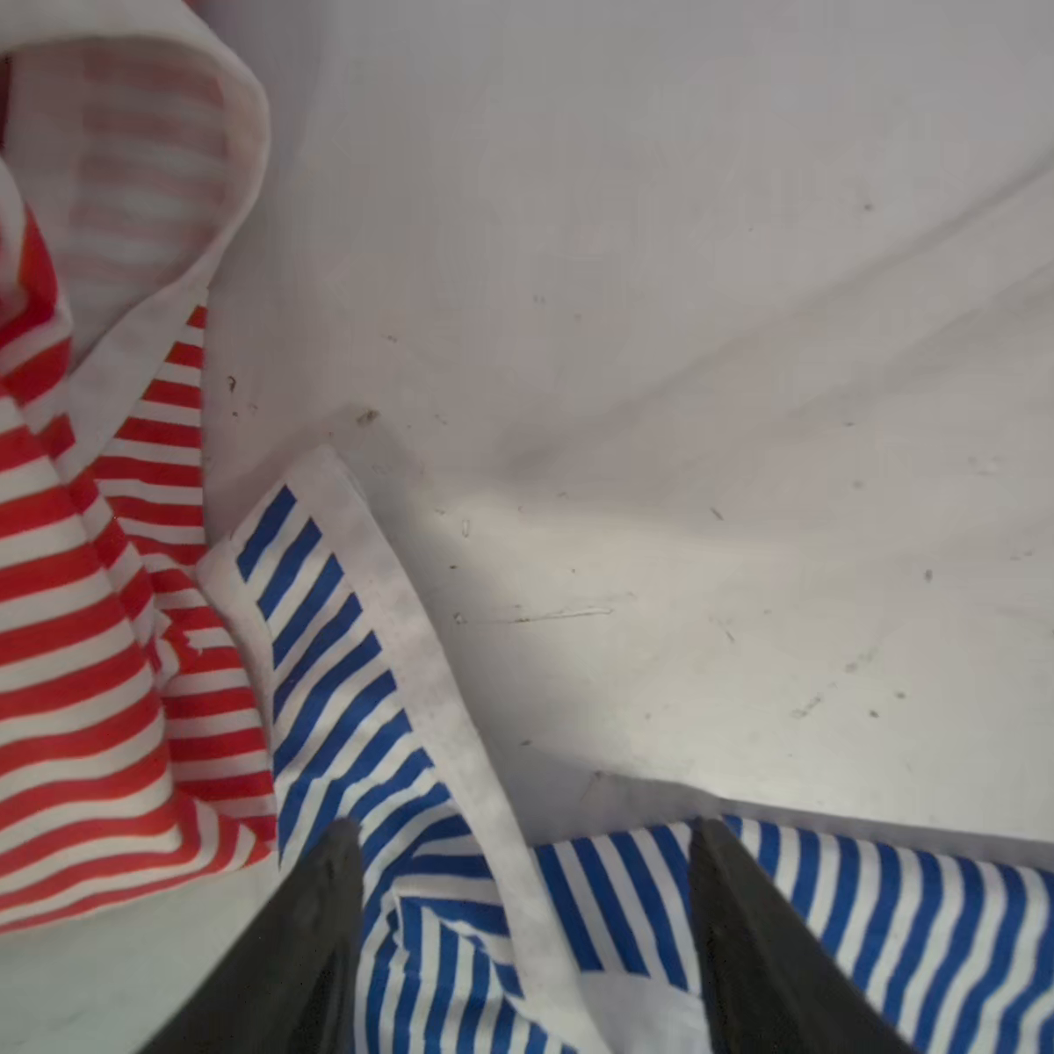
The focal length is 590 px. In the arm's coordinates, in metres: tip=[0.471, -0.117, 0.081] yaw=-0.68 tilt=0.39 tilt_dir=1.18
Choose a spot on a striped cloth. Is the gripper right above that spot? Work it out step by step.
Striped cloth: pixel (994, 956)
Going straight down, the gripper lands at: (552, 710)
Gap right in the picture ≈ 0.108 m
Gap up in the picture ≈ -0.053 m
Picture right, in the arm's axes = (cos(yaw), sin(yaw)) = (cos(-0.68), sin(-0.68)) = (0.778, -0.629)
Picture up, in the arm's axes = (-sin(yaw), cos(yaw)) = (0.629, 0.778)
Move = gap right · picture right + gap up · picture up = 0.108 · (0.778, -0.629) + (-0.053) · (0.629, 0.778) = (0.051, -0.109) m
Goal = tip + move = (0.471, -0.117) + (0.051, -0.109) = (0.522, -0.226) m
Distance to move = √(0.051² + (-0.109)²) = 0.120 m
Lined up (within 0.02 m)? 0.120 ≥ 0.02, so no
